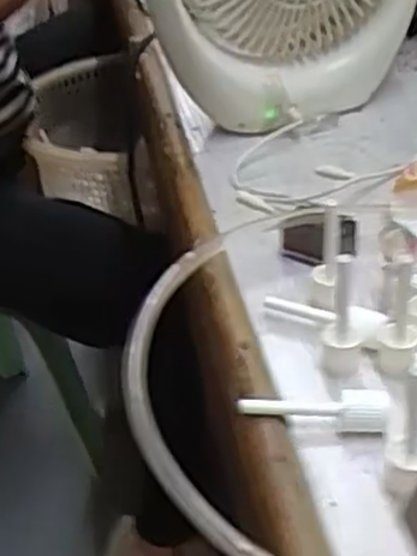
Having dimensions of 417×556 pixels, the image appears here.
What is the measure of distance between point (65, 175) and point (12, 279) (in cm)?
14.8

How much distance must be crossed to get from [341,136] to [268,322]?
0.214 meters

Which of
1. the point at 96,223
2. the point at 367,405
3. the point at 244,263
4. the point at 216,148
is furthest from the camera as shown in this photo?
the point at 96,223

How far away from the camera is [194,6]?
0.603 m

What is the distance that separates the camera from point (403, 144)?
59.9cm

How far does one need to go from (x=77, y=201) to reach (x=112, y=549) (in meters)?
0.450

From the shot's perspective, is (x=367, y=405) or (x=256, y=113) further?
(x=256, y=113)

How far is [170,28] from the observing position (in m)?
0.574

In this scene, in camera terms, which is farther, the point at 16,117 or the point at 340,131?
the point at 16,117

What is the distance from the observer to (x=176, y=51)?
1.926 feet

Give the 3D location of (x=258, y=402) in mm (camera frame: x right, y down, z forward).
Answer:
(23, 56, 378)

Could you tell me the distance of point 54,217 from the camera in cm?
91.0

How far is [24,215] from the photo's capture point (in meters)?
0.890

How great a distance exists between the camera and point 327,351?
0.404 m

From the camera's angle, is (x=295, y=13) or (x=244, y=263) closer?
(x=244, y=263)

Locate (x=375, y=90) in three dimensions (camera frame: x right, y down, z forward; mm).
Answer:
(129, -145, 644)

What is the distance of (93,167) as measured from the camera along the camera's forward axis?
94.3 centimetres

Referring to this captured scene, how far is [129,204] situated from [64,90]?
11.80 inches

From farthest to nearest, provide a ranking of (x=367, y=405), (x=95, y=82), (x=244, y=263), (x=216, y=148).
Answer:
(x=95, y=82)
(x=216, y=148)
(x=244, y=263)
(x=367, y=405)

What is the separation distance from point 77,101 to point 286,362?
0.850 m

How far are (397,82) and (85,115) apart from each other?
0.639 meters

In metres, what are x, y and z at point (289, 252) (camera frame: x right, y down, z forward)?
(0.047, -0.015, 0.489)

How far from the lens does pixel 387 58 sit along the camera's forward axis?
62.1 cm
